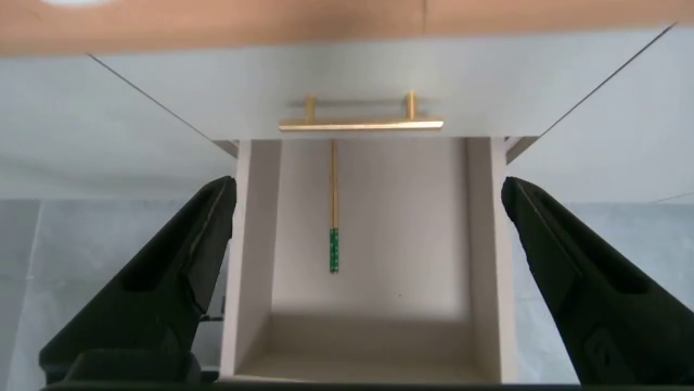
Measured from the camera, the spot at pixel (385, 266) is 539 millimetres away.
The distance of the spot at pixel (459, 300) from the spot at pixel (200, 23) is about 484 millimetres.
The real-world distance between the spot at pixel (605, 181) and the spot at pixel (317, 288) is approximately 491 millimetres.
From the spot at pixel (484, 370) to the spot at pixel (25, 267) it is 1223 millimetres.
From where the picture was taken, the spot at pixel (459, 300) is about 528 millimetres away.
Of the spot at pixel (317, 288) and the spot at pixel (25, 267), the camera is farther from the spot at pixel (25, 267).
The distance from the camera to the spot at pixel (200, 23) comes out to 211 millimetres.
